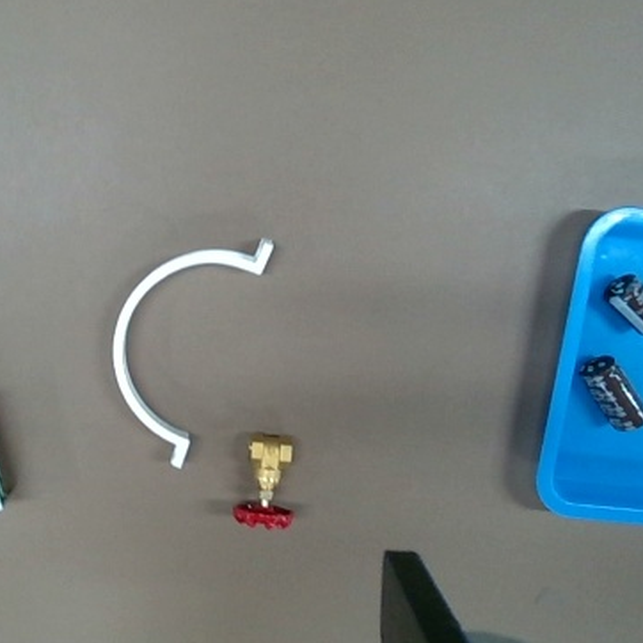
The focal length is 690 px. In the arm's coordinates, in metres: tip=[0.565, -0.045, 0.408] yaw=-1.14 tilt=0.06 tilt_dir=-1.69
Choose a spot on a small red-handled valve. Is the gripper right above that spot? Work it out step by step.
Small red-handled valve: pixel (249, 514)
Going straight down, the gripper lands at: (184, 343)
Error right in the picture ≈ 0.050 m
Error up in the picture ≈ -0.138 m
Picture right, in the arm's axes = (cos(yaw), sin(yaw)) = (cos(-1.14), sin(-1.14)) = (0.418, -0.909)
Picture up, in the arm's axes = (-sin(yaw), cos(yaw)) = (0.909, 0.418)
Move = error right × picture right + error up × picture up = 0.050 × (0.418, -0.909) + (-0.138) × (0.909, 0.418) = (-0.105, -0.103) m
New position = tip + move = (0.565, -0.045) + (-0.105, -0.103) = (0.460, -0.148) m
Length of the move = √((-0.105)² + (-0.103)²) = 0.147 m
Lined up (within 0.02 m)? 0.147 ≥ 0.02, so no
